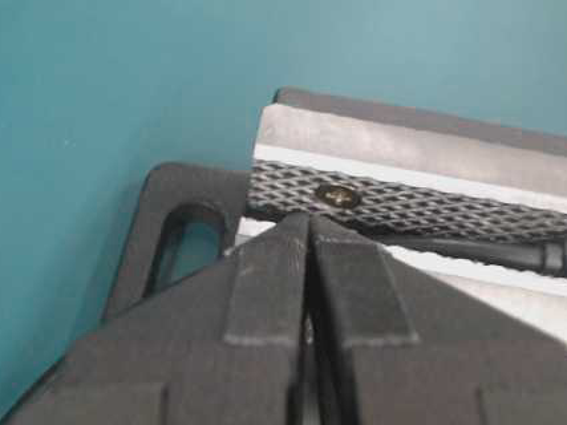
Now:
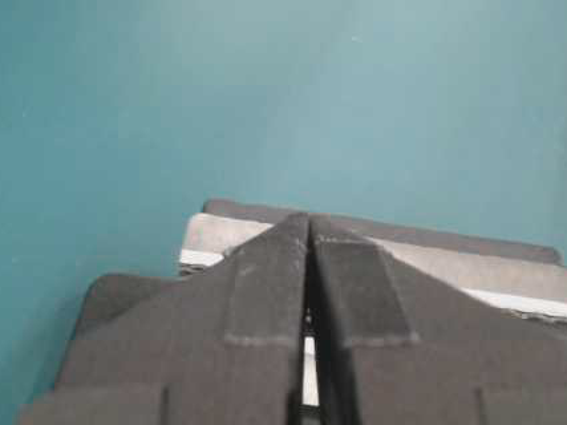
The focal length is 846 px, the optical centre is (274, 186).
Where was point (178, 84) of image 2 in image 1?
out of view
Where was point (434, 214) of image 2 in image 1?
[513, 108]
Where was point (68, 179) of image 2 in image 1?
[120, 59]
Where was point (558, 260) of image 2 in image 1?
out of view
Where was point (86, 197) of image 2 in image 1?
[140, 79]
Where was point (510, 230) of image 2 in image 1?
out of view
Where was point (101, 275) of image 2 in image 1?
[157, 165]
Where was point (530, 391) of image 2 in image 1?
on the gripper
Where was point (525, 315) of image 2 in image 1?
out of view
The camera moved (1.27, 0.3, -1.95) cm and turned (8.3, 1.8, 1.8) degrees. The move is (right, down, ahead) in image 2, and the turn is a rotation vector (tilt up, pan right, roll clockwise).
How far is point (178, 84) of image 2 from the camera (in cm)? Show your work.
Match in image 1: out of view, so can't triangulate
Depth ≈ 34.0 cm
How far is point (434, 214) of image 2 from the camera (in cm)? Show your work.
Match in image 1: (513, 108)
Lens distortion: small
Corrected for the turn = (513, 108) rotated by (-8.3, -1.8, -1.8) degrees = (483, 224)
Shift in x = 483 − 434 = 49 px
Pixels from centre = 483 − 274 = 209 px
Depth = (focal length × move right − pixels from centre × move ahead) ÷ shift = (846 × 1.27 − 209 × (-1.95)) ÷ 49 = (1074.42 − (-407.55)) ÷ 49 = 1481.97 ÷ 49 = 30.2 cm
